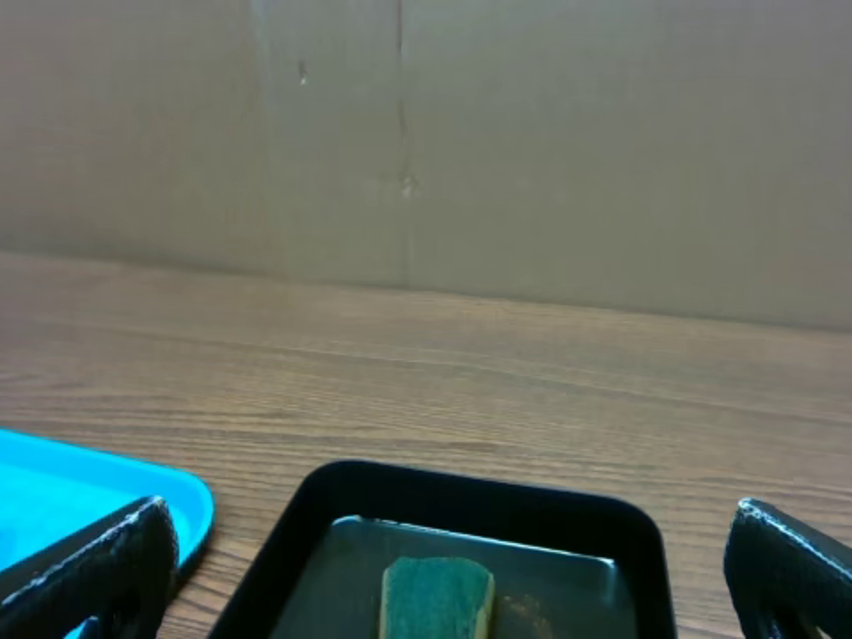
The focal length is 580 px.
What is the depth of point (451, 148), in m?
0.585
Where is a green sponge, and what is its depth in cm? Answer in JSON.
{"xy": [439, 588], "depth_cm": 26.4}
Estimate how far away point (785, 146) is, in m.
0.526
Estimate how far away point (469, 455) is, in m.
0.403
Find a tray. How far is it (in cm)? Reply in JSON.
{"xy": [565, 544], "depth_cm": 31.6}
